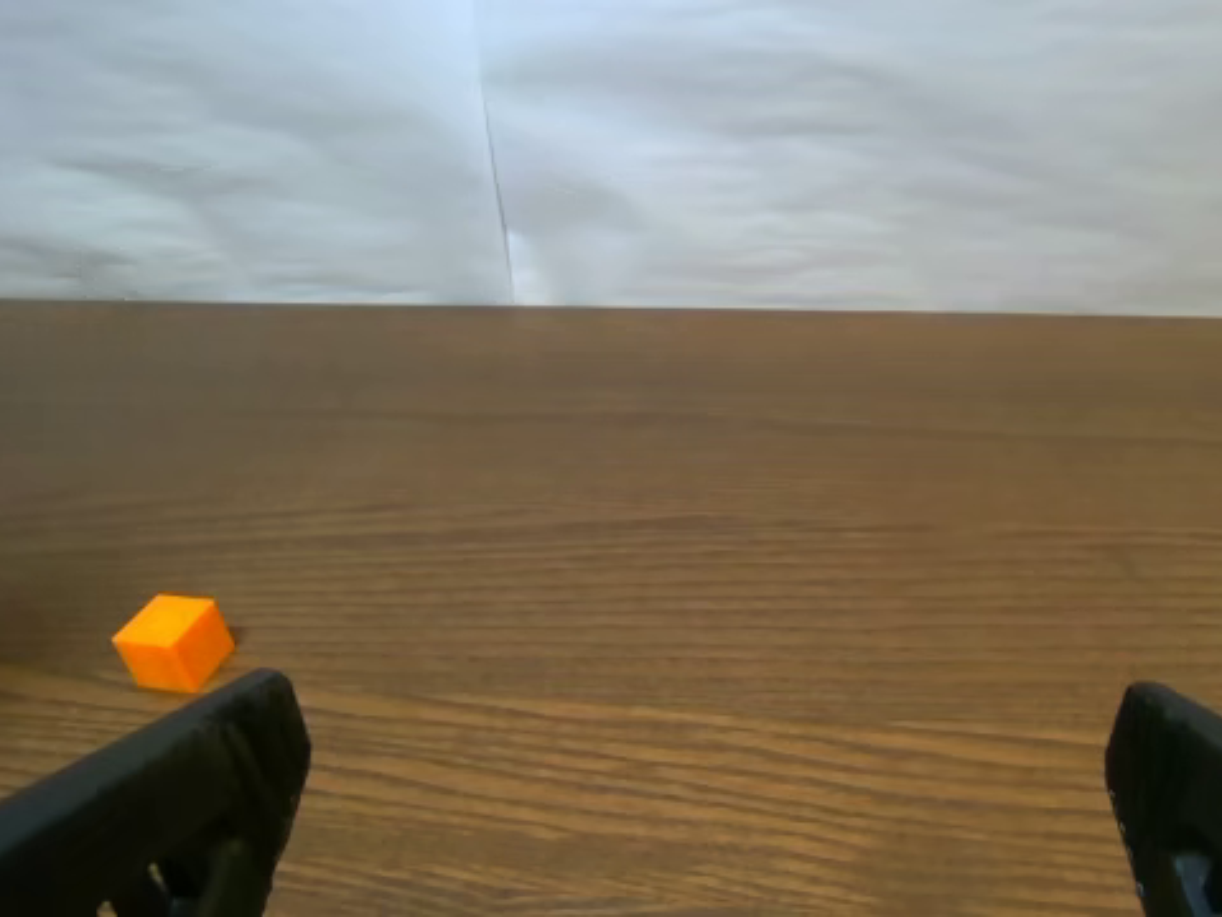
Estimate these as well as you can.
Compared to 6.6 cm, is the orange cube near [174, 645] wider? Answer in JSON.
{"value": false}

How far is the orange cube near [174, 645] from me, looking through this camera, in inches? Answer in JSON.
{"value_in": 12.4}

